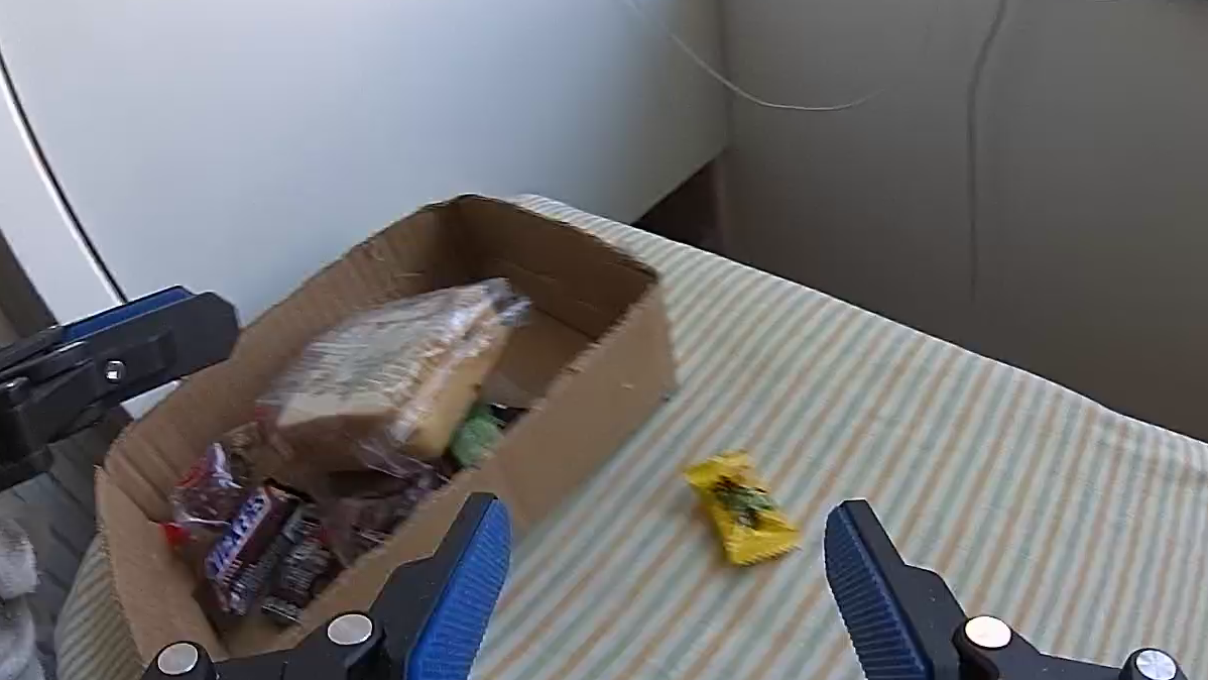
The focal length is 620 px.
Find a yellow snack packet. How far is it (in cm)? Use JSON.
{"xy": [742, 511], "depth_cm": 23.0}
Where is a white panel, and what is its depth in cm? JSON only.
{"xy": [307, 16], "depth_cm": 29.4}
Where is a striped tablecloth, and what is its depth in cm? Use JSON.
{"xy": [1011, 520], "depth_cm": 21.6}
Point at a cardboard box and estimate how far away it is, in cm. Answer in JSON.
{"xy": [599, 410], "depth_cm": 24.3}
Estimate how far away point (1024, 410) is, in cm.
25.1
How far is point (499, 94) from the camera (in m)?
0.443
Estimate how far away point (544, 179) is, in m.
0.515
